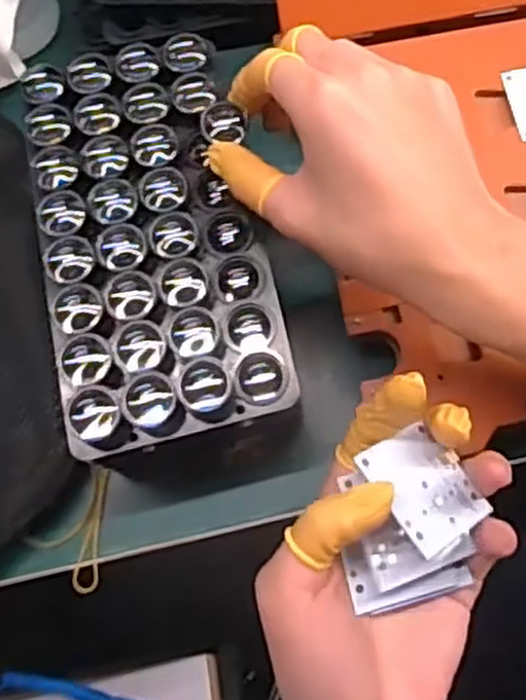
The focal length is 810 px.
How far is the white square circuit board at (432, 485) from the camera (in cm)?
32.2
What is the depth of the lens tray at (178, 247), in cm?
37.4
